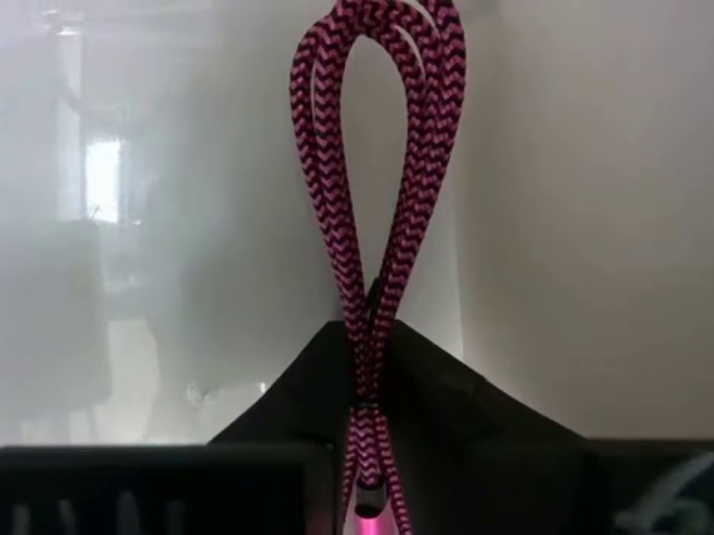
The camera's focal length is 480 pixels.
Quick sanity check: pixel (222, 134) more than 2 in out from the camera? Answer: yep
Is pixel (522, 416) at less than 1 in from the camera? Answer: nope
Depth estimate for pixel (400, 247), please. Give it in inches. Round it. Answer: around 4 in
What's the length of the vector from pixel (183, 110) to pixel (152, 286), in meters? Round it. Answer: around 0.04 m
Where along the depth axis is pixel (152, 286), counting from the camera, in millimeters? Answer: around 99 mm
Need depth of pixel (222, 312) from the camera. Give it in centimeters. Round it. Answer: around 10 cm
